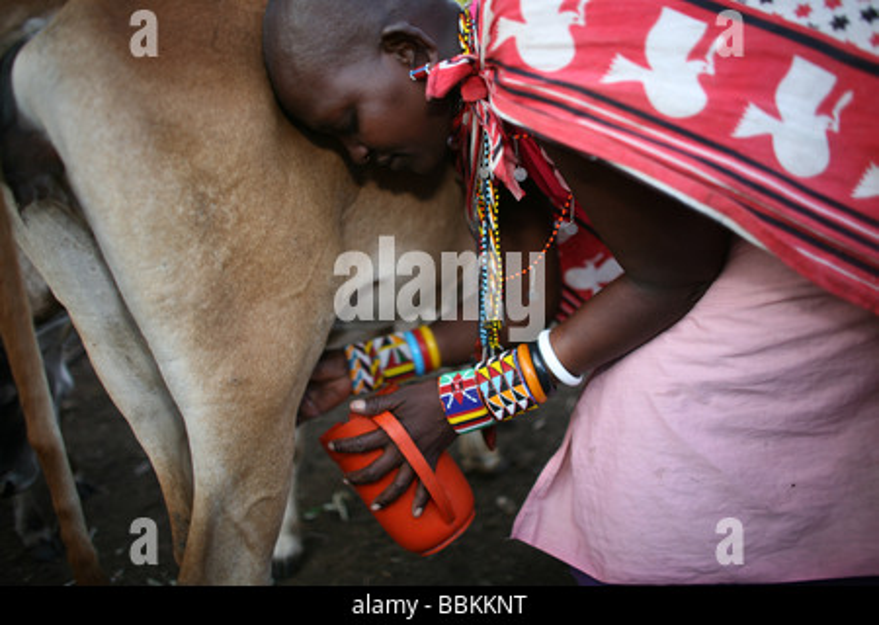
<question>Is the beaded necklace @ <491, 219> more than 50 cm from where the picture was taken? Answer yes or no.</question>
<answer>yes</answer>
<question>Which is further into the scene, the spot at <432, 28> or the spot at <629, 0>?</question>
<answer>spot at <432, 28></answer>
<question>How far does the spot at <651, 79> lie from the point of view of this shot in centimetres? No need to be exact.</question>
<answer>92</answer>
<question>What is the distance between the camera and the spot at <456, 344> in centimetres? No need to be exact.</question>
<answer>134</answer>
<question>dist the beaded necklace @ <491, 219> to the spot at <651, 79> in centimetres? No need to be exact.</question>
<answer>27</answer>
